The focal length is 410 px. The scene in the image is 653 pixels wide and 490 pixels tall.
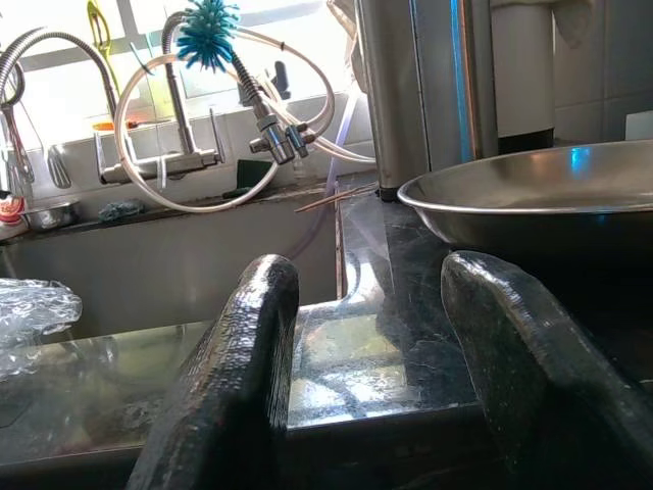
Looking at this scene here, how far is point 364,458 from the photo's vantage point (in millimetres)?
119

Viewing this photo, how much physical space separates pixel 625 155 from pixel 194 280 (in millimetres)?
565

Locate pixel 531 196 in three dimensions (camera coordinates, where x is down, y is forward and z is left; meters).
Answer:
(-0.030, 0.287, -0.145)

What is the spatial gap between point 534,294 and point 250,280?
0.179 feet

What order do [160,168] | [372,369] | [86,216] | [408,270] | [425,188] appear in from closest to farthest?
[372,369]
[408,270]
[425,188]
[160,168]
[86,216]

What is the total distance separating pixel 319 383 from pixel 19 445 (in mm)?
100

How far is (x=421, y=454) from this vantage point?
4.64 inches

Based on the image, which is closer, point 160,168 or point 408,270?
point 408,270

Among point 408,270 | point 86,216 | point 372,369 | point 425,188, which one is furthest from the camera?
point 86,216

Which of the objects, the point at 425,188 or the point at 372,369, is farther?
the point at 425,188

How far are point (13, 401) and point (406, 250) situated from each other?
200 millimetres

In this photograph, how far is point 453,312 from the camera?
10.0 centimetres

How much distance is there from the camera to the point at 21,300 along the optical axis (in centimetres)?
17.9

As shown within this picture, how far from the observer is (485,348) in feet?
0.260

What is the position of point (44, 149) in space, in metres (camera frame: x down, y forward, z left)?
(-0.144, 0.660, 0.456)

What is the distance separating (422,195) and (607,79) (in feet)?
1.796

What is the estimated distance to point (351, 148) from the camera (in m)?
0.618

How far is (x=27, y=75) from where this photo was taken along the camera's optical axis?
655 millimetres

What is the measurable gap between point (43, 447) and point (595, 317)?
19.3cm

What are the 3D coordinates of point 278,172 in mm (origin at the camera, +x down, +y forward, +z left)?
(-101, 619, 72)

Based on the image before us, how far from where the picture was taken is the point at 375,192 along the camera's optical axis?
1.438 ft

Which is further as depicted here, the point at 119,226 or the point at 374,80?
the point at 119,226

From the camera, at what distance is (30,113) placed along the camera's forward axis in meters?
0.656
